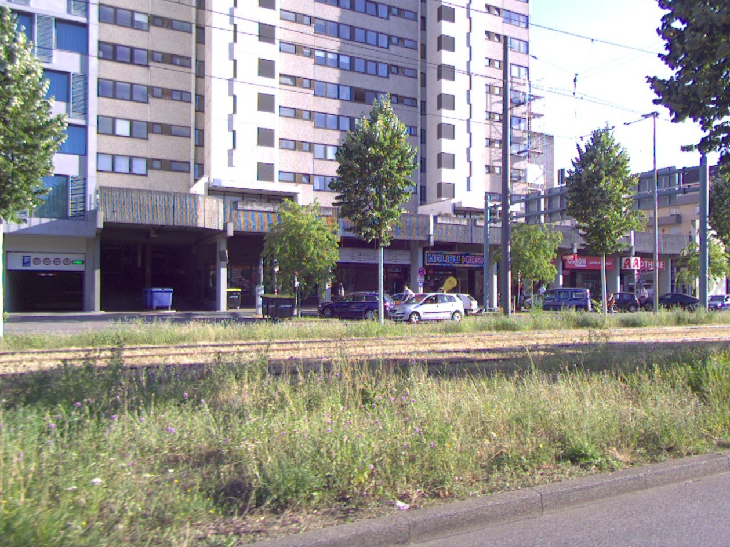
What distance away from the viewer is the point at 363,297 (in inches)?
1285

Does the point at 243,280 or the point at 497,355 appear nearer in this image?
the point at 497,355

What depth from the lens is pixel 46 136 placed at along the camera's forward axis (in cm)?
1322

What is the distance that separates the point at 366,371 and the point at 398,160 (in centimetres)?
1092

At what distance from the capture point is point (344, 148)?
1745 centimetres

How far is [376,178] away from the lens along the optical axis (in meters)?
17.0

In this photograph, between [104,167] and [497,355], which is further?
[104,167]

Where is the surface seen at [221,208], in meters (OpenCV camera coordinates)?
(-8.69, -3.78, 34.71)

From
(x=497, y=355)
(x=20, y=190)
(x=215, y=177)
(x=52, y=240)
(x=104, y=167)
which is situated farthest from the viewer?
(x=104, y=167)

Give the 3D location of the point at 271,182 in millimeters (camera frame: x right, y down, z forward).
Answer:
(-7001, -6511, 42729)

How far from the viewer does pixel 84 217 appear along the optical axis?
3225 centimetres

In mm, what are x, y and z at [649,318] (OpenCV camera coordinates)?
(10681, 1645, 21442)

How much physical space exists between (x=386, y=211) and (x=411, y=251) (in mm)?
26265

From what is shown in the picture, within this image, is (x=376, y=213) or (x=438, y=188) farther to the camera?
(x=438, y=188)

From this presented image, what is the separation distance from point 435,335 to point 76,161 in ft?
86.8

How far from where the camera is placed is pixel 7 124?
12405mm

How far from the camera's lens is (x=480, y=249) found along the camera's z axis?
45.9m

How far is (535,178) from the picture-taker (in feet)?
204

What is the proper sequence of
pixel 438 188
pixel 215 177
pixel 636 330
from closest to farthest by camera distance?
pixel 636 330
pixel 215 177
pixel 438 188

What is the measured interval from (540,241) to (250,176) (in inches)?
911

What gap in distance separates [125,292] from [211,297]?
9.05m

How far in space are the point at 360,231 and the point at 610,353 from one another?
29.4 ft

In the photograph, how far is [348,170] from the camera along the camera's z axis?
17392 millimetres
